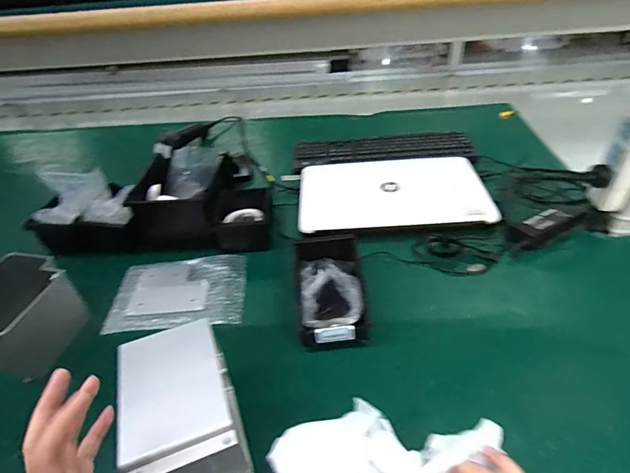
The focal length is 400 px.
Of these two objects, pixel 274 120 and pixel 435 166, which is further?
pixel 274 120

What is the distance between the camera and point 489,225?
756 mm

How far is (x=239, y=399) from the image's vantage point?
559 millimetres

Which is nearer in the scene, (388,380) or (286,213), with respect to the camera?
(388,380)

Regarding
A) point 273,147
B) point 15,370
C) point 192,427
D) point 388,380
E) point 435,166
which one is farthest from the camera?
point 273,147

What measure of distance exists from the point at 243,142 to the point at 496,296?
760 millimetres

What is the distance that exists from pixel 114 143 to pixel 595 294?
3.742ft

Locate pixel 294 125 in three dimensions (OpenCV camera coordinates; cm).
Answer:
(-6.3, -33.7, 122.2)

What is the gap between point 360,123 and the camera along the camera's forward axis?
123.0 cm

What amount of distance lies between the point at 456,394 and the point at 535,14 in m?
0.607

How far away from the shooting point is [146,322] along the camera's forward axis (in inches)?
25.24

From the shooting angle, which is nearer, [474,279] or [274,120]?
[474,279]

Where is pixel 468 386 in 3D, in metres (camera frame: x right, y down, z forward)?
(0.203, 0.198, 0.531)

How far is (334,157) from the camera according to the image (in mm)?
1000

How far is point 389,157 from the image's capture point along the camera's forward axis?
0.974 metres

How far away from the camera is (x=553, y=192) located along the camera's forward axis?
826mm

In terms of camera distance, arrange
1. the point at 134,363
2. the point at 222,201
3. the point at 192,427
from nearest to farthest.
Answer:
the point at 192,427, the point at 134,363, the point at 222,201

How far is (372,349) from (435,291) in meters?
0.174

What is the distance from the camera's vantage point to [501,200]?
2.705 ft

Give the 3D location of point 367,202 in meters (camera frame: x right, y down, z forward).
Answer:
(0.110, -0.070, 0.830)

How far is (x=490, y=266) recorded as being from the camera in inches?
27.41

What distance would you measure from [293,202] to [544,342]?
1.771ft

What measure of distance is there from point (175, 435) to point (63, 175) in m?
0.605
